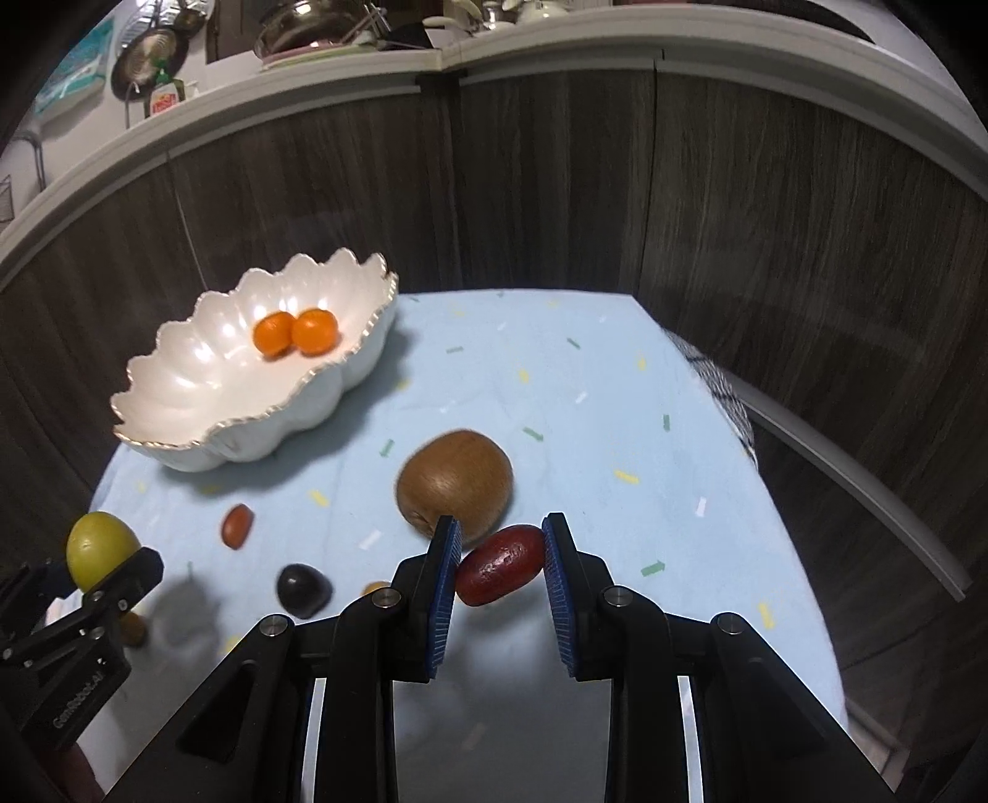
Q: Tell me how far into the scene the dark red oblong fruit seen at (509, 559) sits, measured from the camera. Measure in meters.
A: 0.099 m
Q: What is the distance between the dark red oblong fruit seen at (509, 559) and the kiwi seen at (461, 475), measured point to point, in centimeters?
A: 7.8 cm
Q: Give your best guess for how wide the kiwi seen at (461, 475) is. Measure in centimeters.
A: 5.2 cm
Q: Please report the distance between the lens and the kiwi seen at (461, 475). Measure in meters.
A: 0.174 m
